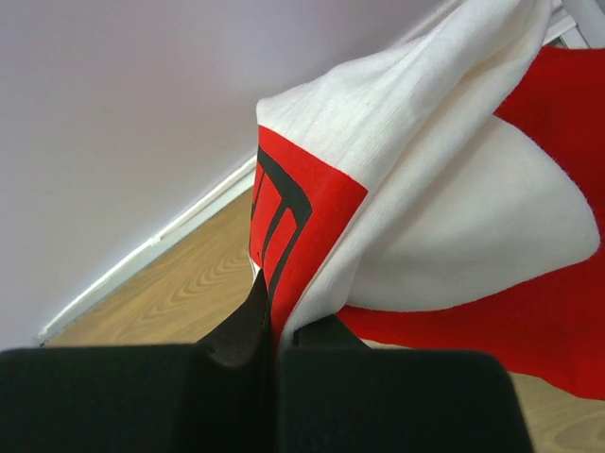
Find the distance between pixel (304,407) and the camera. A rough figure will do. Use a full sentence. Measured from the camera, pixel (304,407) is 31 mm away.
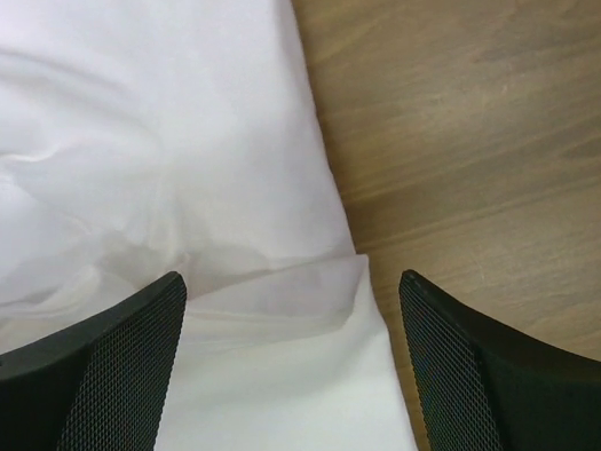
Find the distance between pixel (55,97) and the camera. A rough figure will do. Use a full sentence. Measured from the camera, pixel (55,97) is 246 mm away.
